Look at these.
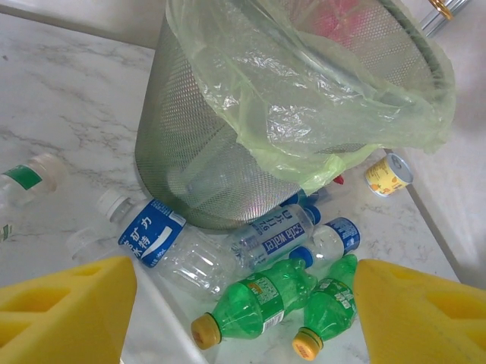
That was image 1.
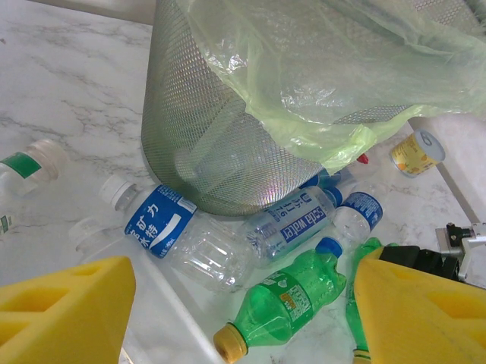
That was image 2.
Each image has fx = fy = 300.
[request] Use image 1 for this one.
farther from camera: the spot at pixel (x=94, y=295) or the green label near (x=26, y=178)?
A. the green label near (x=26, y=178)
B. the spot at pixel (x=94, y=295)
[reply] A. the green label near (x=26, y=178)
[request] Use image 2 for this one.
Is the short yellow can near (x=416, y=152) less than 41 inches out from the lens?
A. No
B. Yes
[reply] B. Yes
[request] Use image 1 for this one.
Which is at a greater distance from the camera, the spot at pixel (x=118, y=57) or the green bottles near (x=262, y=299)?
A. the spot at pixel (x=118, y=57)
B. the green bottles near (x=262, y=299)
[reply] A. the spot at pixel (x=118, y=57)
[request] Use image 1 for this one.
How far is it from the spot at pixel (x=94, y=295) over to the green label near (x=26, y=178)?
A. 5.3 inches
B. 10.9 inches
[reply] B. 10.9 inches
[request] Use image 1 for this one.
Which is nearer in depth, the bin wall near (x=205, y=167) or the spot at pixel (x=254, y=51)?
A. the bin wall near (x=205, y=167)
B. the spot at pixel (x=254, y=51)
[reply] B. the spot at pixel (x=254, y=51)
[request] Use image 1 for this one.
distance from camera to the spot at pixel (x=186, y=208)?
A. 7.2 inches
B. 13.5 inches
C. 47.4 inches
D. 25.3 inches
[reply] B. 13.5 inches
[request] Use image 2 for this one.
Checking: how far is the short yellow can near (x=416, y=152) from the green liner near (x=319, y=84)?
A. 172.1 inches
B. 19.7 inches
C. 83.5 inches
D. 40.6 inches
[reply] B. 19.7 inches
